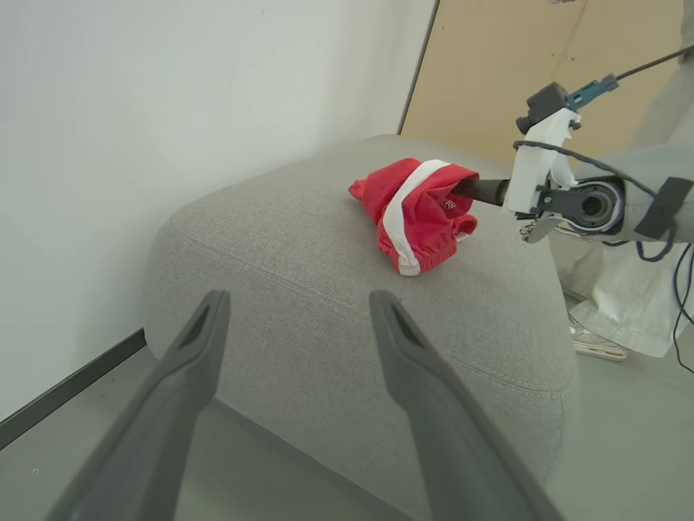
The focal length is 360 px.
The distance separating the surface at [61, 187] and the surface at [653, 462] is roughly 1.074 m.
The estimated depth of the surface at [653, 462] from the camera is 0.697 m.
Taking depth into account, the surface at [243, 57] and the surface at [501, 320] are 0.558 m apart.
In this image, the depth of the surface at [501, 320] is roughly 0.388 m.
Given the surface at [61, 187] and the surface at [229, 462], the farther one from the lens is the surface at [229, 462].
